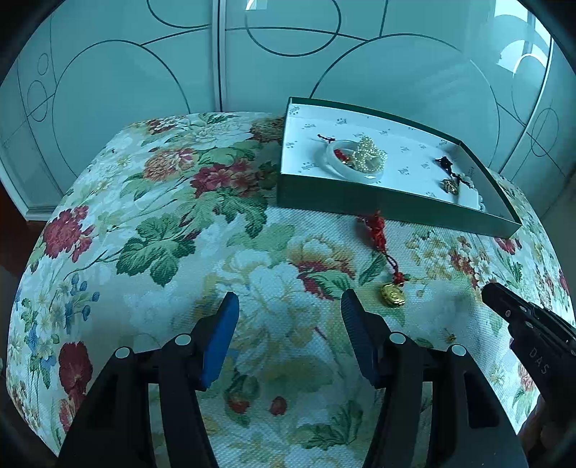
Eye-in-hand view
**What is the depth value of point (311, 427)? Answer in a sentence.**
I'd estimate 0.09 m.

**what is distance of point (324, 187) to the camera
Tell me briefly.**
Roughly 0.17 m from the viewpoint.

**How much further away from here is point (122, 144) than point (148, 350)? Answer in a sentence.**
That's about 0.14 m.

